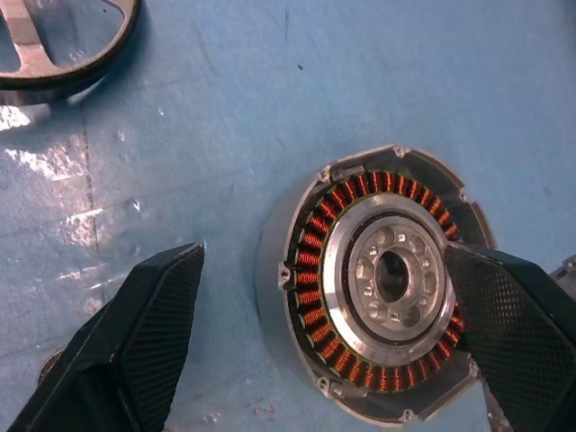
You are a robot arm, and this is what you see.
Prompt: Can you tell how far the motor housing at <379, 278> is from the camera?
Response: 0.133 metres.

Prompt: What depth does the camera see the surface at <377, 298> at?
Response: 0.127 metres.

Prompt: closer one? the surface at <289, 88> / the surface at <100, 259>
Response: The surface at <100, 259>.

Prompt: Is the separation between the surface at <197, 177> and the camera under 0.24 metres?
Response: Yes.

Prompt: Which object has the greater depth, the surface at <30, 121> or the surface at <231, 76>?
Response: The surface at <231, 76>.

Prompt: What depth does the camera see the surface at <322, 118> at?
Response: 0.159 metres.

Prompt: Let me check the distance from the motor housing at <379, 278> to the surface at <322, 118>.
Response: 0.074 metres.

